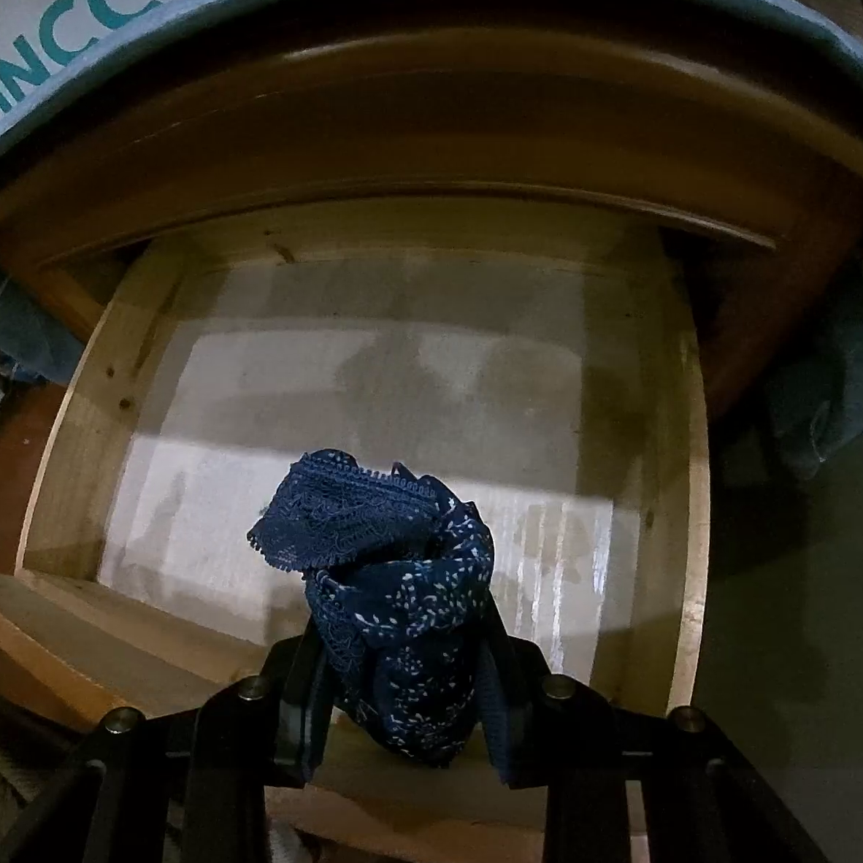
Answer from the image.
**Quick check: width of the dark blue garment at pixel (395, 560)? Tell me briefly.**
About 44 mm, judging by the image.

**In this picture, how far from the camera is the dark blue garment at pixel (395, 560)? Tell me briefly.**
Around 97 mm.

